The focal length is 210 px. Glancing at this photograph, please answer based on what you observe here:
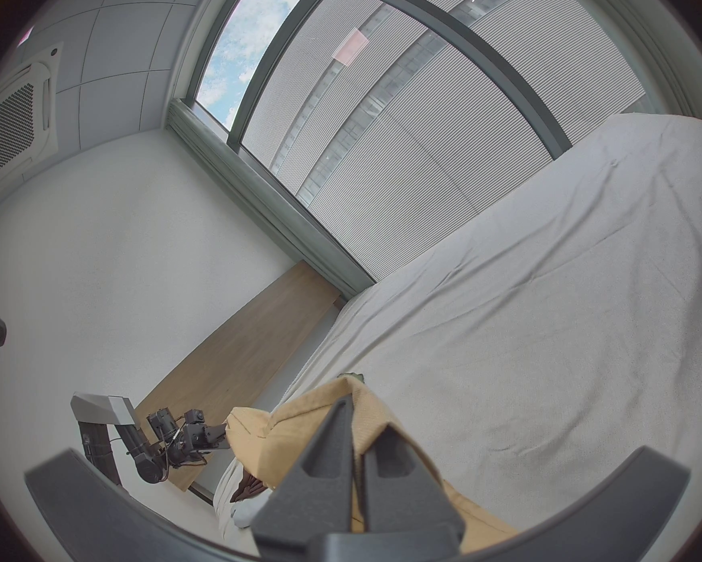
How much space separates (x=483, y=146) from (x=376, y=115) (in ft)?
1.901

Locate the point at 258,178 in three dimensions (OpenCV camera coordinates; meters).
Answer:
(-0.652, -0.723, 1.307)

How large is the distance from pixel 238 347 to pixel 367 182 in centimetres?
117.8

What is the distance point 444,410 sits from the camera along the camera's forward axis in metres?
0.288

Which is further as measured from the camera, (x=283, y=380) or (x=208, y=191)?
(x=208, y=191)

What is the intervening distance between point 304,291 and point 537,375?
1323mm

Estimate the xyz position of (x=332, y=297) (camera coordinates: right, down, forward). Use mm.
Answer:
(-133, 121, 1504)

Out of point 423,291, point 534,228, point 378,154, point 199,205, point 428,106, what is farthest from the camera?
point 199,205

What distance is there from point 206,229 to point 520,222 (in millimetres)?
1687

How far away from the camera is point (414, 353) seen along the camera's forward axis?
47.9cm

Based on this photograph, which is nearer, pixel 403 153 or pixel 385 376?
pixel 385 376

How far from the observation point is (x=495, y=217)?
701 millimetres

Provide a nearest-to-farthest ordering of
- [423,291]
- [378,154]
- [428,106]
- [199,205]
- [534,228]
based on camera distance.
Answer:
[534,228]
[423,291]
[428,106]
[378,154]
[199,205]

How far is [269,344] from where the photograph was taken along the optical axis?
1078mm

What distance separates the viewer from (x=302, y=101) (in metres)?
1.048

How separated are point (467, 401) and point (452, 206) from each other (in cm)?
103.2

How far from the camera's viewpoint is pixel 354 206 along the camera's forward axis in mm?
1303

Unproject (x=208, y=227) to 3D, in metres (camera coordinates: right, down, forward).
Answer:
(-0.992, -0.377, 1.260)

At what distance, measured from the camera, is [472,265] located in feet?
1.885

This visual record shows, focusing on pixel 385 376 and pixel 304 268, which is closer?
pixel 385 376

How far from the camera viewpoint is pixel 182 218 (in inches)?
45.62

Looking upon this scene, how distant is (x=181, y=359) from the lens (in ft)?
2.676

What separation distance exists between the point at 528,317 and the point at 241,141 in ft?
6.671
